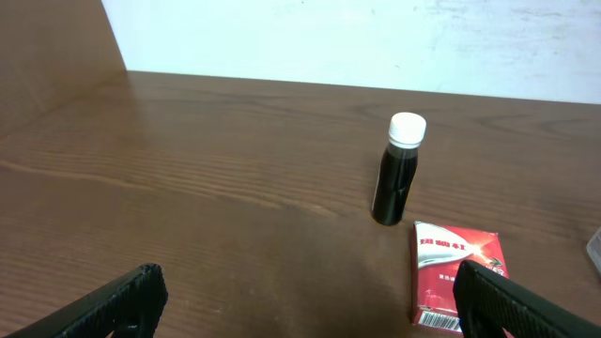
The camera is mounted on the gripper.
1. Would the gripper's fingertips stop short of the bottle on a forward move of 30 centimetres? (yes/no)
no
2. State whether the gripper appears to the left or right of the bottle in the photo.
left
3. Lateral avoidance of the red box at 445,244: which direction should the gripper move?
left
